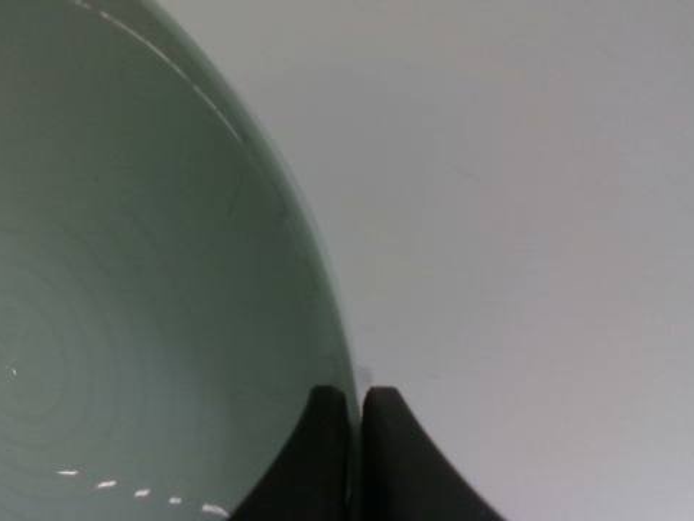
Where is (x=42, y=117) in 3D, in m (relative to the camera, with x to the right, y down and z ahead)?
(-0.069, -0.032, 0.146)

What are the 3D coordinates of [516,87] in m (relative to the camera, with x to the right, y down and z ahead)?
(0.066, -0.067, 0.257)

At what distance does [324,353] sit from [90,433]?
61mm

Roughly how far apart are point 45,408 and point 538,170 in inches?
7.60

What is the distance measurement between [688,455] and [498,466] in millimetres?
75

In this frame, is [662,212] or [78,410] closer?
[78,410]

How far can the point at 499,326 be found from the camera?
262 mm

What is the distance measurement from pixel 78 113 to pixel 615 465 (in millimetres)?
236

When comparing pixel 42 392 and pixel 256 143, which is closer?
pixel 42 392

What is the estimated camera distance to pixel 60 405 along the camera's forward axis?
157 millimetres

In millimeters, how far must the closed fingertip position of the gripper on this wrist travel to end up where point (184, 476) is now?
62

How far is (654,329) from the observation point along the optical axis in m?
0.262

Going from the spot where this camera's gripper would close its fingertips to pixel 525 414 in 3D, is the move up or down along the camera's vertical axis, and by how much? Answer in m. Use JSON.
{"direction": "down", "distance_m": 0.030}

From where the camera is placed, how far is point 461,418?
0.265 meters

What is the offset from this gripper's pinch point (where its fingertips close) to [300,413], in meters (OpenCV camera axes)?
(-0.013, 0.006, 0.042)

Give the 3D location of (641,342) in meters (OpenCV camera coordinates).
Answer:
(0.115, 0.032, 0.263)

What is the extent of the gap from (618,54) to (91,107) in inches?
7.89

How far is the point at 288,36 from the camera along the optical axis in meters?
0.256

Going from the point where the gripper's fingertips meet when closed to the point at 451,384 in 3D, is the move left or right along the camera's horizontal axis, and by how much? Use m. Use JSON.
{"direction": "right", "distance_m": 0.040}

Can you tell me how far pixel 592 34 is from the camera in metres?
0.256

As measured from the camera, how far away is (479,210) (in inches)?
10.19

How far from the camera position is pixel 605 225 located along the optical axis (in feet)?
0.854

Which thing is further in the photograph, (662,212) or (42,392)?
(662,212)

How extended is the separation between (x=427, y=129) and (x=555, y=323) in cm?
9.1

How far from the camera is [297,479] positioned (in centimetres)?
8.3
